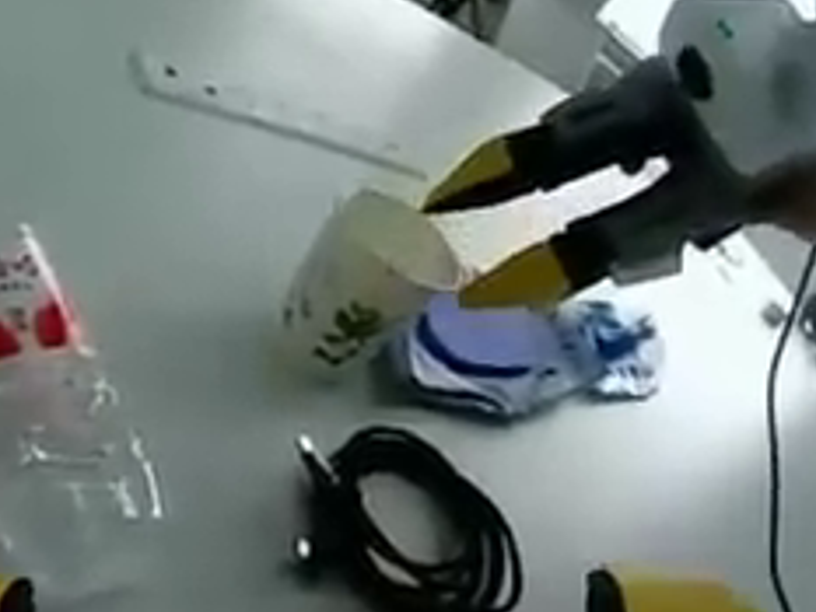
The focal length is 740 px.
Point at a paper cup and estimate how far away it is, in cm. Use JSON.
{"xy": [379, 274], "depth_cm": 33.0}
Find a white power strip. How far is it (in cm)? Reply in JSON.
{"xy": [162, 75], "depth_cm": 51.6}
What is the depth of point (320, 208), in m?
0.508
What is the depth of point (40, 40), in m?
0.456
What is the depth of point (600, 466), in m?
0.469
